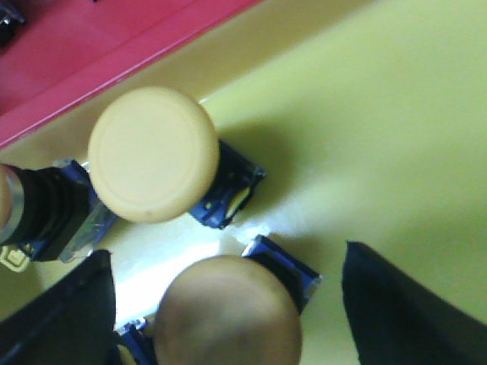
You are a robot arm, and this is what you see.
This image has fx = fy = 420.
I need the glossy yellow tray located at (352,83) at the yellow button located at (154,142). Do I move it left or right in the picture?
left
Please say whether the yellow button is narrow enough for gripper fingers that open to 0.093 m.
yes
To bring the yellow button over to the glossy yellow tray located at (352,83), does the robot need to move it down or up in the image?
up
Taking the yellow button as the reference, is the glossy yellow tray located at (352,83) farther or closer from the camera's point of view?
farther
